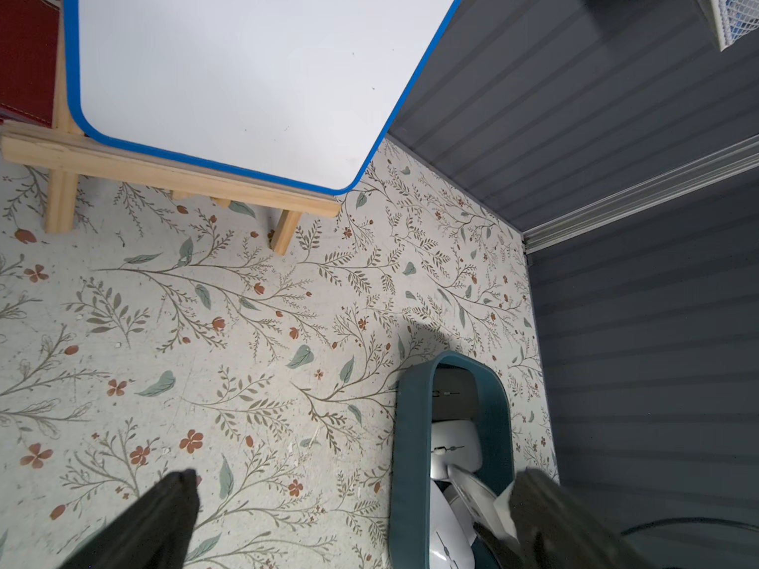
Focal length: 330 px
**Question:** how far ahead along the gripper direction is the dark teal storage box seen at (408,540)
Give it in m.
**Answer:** Approx. 0.126 m.

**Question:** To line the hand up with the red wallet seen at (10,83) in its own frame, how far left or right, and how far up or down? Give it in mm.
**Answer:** Move 241 mm to the left and 108 mm up.

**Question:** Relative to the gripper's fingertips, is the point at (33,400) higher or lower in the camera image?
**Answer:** In the camera image, the point at (33,400) appears higher than the gripper's fingertips.

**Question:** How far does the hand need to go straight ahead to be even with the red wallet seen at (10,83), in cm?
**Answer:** Around 21.4 cm to go.

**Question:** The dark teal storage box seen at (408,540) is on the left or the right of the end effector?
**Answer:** Easy: right.

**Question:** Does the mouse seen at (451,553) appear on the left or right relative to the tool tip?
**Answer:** It's right for the mouse seen at (451,553).

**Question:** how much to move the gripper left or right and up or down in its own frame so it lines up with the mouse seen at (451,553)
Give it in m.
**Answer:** To center the mouse seen at (451,553) on the tool axis, the gripper moves 0.105 m to the right and 0.290 m down.

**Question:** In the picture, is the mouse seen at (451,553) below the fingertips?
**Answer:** Yes.

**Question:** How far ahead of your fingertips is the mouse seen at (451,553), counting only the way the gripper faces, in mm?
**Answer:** 134 mm along the approach axis.

